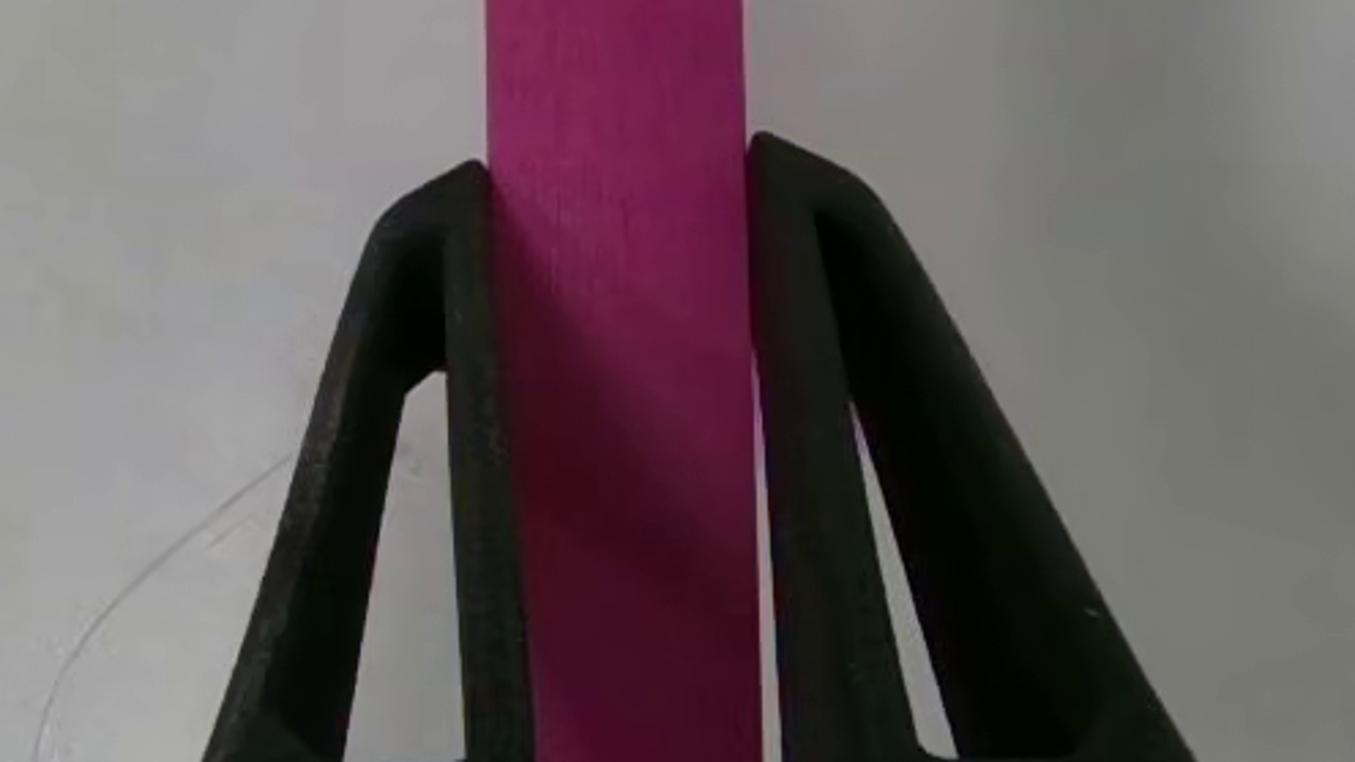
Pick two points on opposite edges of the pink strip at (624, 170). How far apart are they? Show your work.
True span ~ 1.8 cm
Edge pixels: (489, 175), (746, 167)
Apparent span = sqrt((746 - 489)**2 + (175 - 167)**2) = 257 px
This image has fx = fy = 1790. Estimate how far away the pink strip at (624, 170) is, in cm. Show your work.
Depth = focal length * true span / apparent span = 1790 * 1.8 / 257 = 12.5 cm
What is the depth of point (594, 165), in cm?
12.7
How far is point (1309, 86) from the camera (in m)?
0.182
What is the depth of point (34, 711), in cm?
18.1
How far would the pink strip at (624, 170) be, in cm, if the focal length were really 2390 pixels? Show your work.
Depth = focal length * true span / apparent span = 2390 * 1.8 / 257 = 16.7 cm
